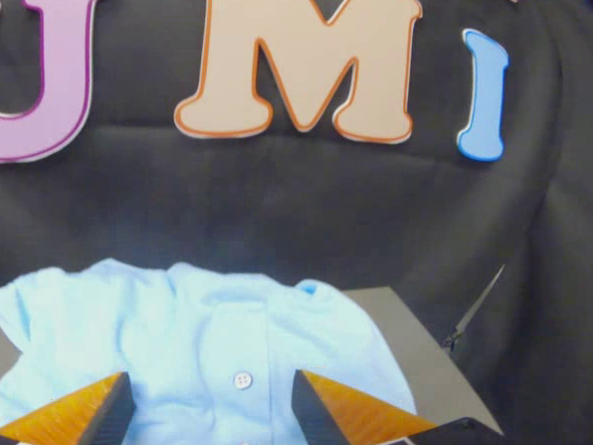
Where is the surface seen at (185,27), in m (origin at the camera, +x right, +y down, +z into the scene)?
(-0.103, -0.249, 0.281)

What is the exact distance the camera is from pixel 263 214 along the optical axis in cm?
43.1

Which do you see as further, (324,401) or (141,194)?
(141,194)

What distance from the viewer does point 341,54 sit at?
34.6 cm

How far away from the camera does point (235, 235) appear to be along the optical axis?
43.6cm

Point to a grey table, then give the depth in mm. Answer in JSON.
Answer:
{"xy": [421, 352], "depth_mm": 217}

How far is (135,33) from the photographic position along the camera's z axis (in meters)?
0.267

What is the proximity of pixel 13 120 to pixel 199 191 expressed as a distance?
26.9 cm

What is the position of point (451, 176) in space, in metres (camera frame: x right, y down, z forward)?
(0.264, -0.090, 0.502)

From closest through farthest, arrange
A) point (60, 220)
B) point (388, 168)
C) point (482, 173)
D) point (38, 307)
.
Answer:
point (38, 307)
point (60, 220)
point (388, 168)
point (482, 173)

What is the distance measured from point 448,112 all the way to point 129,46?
0.444 metres

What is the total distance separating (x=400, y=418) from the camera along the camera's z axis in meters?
0.095

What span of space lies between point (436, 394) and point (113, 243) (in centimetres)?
41.9

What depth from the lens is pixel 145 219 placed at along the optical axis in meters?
0.388

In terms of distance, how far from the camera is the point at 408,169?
46.6cm

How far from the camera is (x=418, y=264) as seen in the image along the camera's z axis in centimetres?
57.1

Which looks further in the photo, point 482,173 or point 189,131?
point 482,173

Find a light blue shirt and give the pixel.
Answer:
(202, 352)

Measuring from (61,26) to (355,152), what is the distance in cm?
40.8
